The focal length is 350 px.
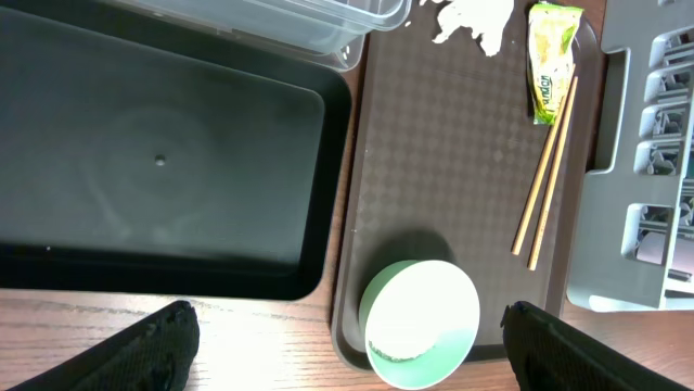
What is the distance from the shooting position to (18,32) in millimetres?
236

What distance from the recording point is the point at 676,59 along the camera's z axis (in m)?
0.38

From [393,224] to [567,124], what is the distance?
257mm

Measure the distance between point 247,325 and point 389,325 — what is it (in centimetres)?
13.4

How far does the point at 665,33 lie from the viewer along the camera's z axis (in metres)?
0.38

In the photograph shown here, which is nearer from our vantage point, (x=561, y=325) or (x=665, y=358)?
(x=561, y=325)

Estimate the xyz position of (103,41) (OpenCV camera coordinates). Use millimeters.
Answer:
(-179, -112, 253)

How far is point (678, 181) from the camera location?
35.7 centimetres

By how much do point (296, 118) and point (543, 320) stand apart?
264 mm

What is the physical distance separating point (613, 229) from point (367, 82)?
0.33 meters

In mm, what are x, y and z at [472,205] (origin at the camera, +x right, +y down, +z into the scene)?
(132, 11, 382)

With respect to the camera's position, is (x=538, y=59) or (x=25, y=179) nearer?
(x=25, y=179)

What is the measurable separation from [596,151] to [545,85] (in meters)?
0.12

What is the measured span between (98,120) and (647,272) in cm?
53.2

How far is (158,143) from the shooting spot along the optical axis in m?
0.27

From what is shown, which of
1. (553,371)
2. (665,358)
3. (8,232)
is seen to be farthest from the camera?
(665,358)

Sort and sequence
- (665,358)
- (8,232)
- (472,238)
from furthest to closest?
(665,358)
(472,238)
(8,232)

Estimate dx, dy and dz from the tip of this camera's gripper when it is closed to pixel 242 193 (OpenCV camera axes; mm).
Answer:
(-89, -35, 199)

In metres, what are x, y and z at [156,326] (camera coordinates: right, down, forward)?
(-0.044, 0.030, 0.079)

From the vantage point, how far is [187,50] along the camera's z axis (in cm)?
26.7

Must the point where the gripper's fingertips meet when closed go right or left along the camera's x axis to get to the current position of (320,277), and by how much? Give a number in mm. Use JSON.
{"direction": "left", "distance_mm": 23}

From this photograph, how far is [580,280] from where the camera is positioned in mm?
429

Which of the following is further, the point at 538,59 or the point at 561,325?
the point at 538,59

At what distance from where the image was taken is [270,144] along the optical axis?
30.0 centimetres

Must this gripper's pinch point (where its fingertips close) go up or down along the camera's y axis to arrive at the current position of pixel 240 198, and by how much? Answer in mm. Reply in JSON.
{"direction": "up", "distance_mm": 32}

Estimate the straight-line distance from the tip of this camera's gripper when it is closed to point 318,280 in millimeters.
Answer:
198

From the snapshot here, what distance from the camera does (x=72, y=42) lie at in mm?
246
